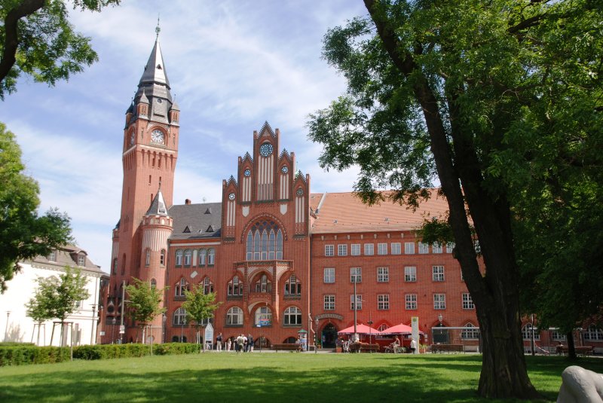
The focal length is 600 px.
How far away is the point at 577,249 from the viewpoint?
2055 centimetres

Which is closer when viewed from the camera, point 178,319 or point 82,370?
point 82,370

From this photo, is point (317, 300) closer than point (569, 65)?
No

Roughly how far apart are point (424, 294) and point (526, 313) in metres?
24.4

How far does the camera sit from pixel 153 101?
2864 inches

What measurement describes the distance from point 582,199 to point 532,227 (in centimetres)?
489

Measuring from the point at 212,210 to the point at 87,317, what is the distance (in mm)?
20080

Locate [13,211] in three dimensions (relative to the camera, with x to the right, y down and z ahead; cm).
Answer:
(-967, 33, 2017)

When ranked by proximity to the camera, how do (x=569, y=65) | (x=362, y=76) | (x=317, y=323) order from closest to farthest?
(x=569, y=65)
(x=362, y=76)
(x=317, y=323)

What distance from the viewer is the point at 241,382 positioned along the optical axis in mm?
16594

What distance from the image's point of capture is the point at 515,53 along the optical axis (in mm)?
12820

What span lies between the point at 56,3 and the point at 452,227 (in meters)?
11.1

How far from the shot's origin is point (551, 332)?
53.8 meters

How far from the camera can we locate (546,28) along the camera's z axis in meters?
13.5

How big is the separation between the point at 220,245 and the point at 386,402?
51954 mm

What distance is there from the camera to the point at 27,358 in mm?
26938

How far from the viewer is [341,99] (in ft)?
62.5

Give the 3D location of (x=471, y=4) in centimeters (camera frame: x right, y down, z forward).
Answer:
(380, -439, 1340)

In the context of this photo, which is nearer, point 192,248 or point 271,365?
point 271,365

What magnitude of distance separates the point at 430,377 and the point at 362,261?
41.4 meters

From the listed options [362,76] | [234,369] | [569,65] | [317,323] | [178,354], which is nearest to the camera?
[569,65]

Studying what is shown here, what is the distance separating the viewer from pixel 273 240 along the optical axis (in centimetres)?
6162

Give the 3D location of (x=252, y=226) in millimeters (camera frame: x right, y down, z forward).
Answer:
(-5140, 2589, 62438)
